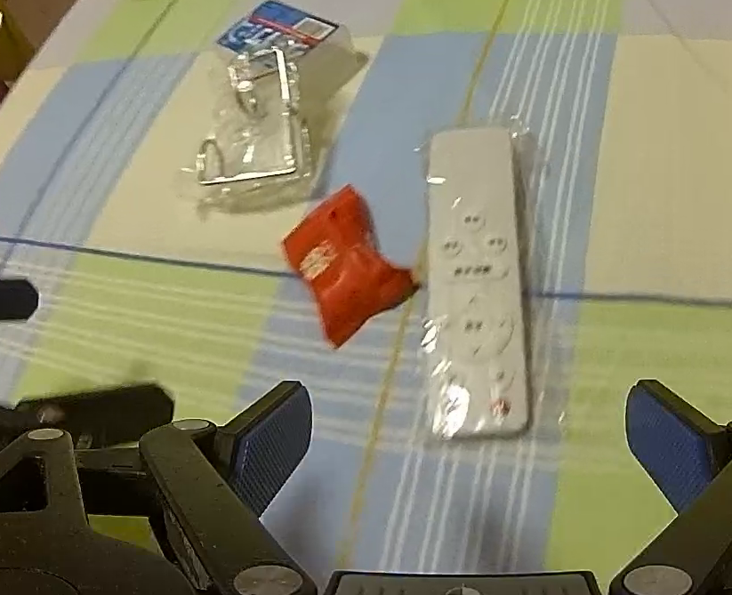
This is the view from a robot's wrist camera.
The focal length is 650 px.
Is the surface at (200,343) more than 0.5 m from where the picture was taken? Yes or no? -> no
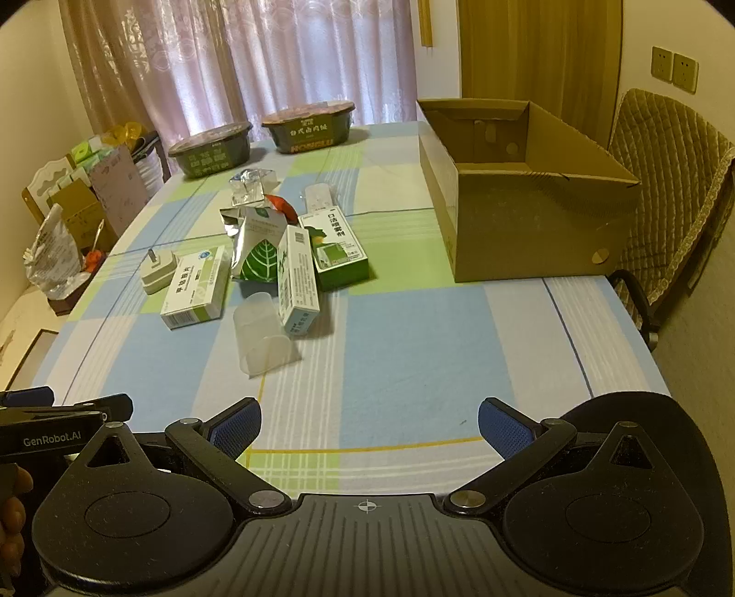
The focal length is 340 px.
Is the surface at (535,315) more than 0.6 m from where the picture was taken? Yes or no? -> no
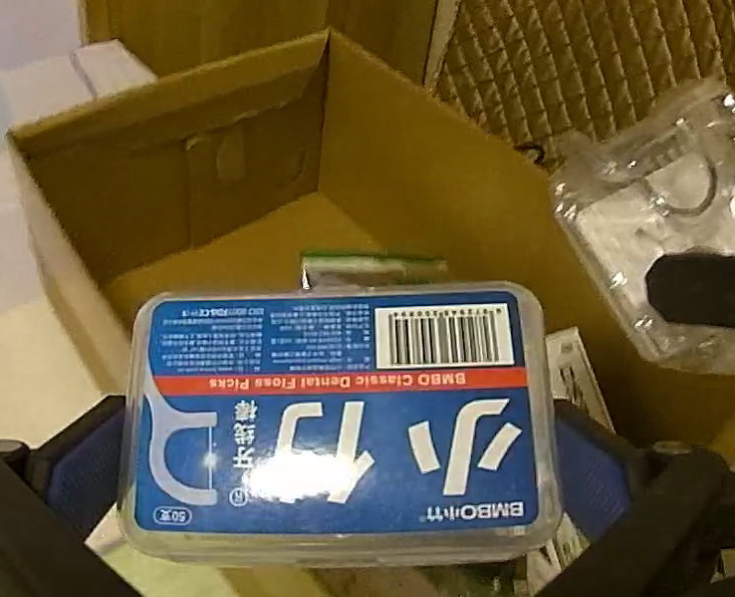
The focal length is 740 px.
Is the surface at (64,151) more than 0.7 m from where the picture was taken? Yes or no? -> no
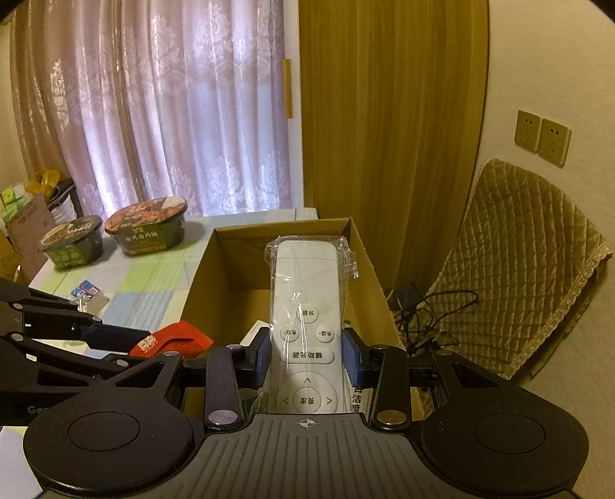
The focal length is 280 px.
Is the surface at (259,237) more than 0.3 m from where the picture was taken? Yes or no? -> yes
